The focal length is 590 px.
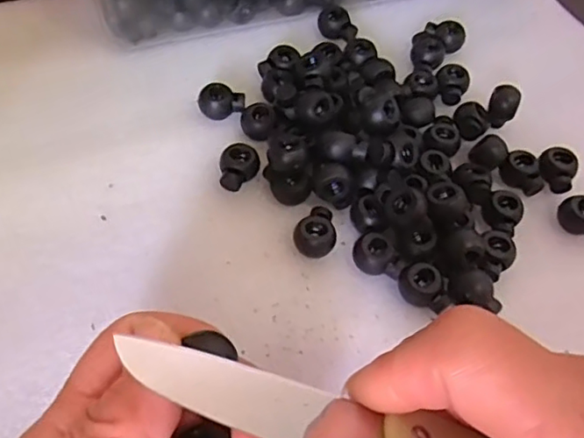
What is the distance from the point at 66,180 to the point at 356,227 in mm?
142

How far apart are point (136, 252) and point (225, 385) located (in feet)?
0.430

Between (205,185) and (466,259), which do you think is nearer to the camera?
(466,259)

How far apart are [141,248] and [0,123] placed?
0.365 ft

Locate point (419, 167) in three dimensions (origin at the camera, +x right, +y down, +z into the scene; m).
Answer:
(0.063, -0.025, 0.293)

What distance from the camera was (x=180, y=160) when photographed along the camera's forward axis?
29.9 centimetres

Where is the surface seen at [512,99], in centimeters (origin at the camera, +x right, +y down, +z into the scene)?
(11.7, -6.4, 31.6)

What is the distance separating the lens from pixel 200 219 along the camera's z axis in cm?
28.0

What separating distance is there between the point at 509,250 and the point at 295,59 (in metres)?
0.155

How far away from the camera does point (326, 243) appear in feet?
0.880

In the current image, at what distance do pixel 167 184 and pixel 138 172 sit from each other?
0.017 m

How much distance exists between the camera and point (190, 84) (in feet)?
1.081

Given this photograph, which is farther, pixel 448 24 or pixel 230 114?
pixel 448 24

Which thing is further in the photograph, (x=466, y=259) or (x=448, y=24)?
(x=448, y=24)

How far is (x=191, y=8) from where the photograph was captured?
339mm

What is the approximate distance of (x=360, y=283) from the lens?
26.8 cm

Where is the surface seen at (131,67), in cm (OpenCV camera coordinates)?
(-9.1, -8.6, 33.6)

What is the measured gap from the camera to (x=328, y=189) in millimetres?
279

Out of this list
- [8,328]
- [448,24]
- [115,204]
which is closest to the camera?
[8,328]

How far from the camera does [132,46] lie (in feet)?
1.130

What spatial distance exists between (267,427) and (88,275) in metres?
0.141

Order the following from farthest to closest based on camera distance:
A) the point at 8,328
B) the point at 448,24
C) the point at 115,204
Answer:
the point at 448,24 → the point at 115,204 → the point at 8,328

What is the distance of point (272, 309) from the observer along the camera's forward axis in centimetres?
25.6
